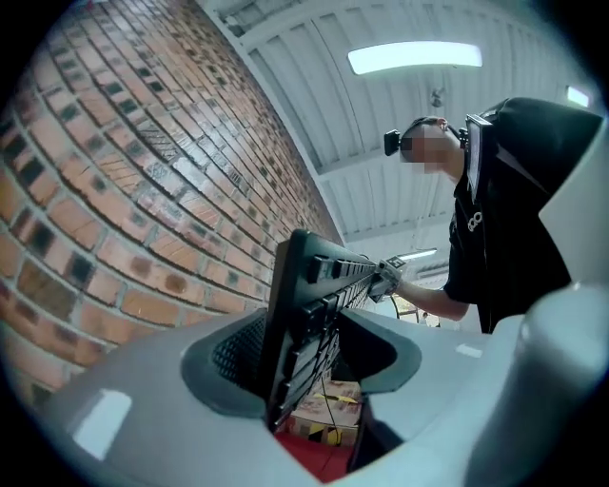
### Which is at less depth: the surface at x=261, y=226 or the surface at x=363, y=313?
The surface at x=363, y=313

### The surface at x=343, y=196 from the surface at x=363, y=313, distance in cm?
219 centimeters

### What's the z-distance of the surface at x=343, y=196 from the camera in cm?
209 centimeters

